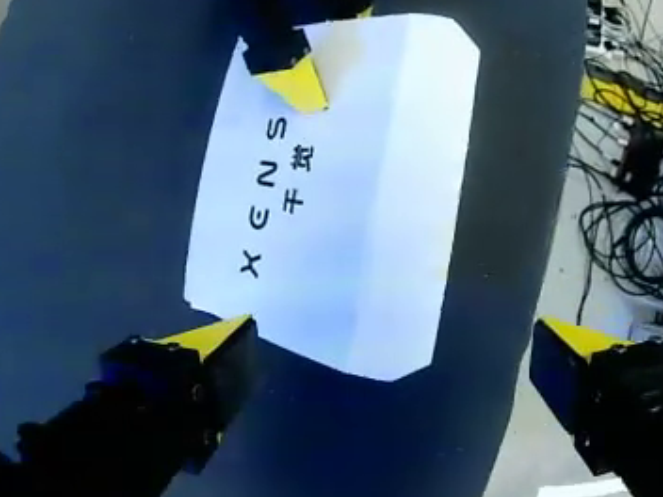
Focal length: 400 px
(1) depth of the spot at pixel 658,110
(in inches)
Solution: 33.8 inches.
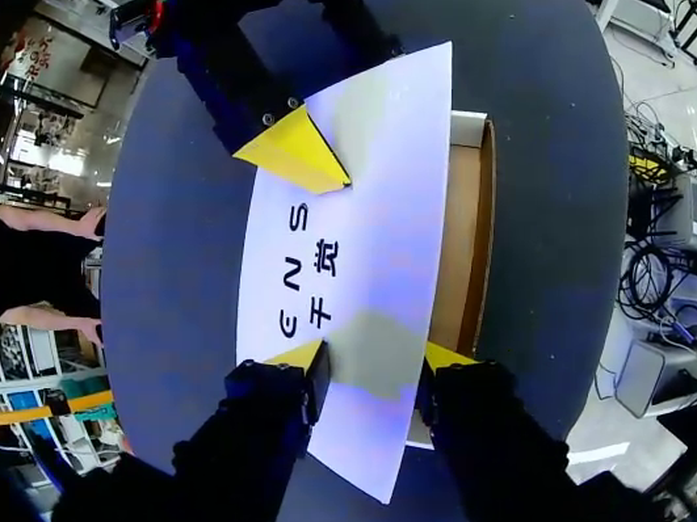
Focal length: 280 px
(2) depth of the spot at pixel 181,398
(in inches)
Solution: 10.6 inches.
